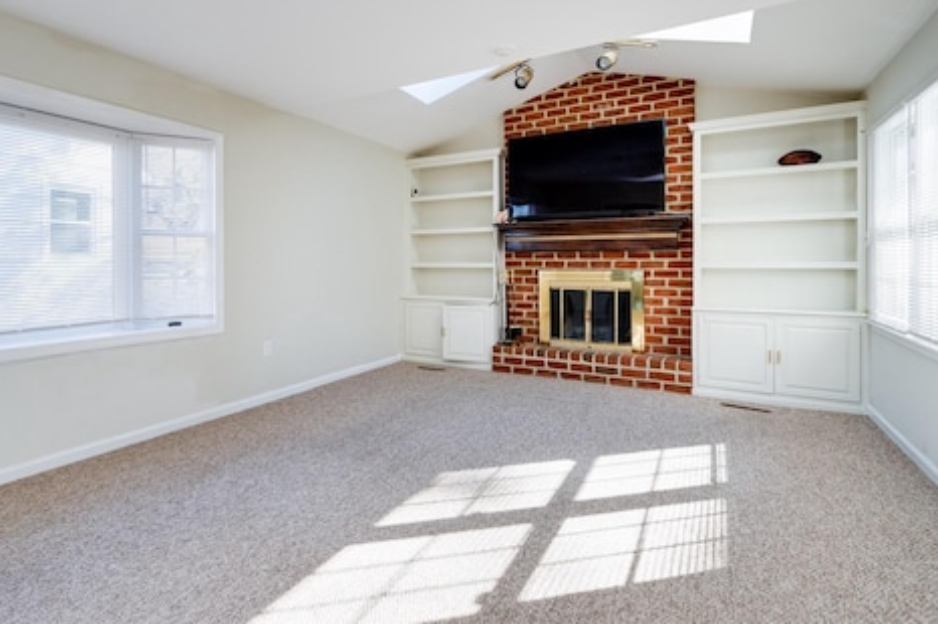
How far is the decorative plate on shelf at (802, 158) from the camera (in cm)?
409.0
